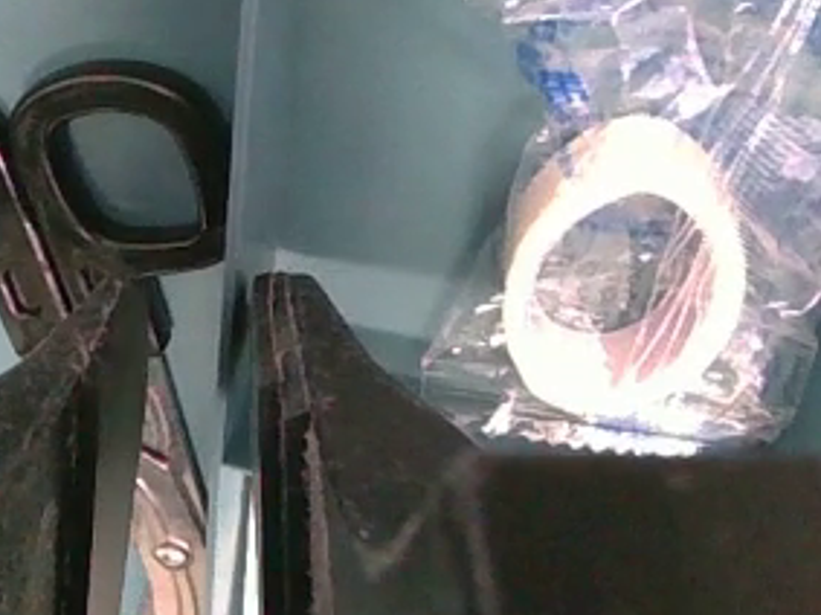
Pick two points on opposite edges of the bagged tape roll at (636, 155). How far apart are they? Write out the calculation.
Actual span ≈ 2.7 cm
Edge pixels: (506, 263), (744, 263)
Apparent span = 744 - 506 = 238 px
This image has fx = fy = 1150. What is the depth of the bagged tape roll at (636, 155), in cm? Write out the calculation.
Depth = focal length * actual span / apparent span = 1150 * 2.7 / 238 = 13.0 cm
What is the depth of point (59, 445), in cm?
8.9
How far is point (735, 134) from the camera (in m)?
0.122
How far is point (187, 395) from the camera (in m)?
0.177
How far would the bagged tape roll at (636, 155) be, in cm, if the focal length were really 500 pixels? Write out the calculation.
Depth = focal length * actual span / apparent span = 500 * 2.7 / 238 = 5.7 cm
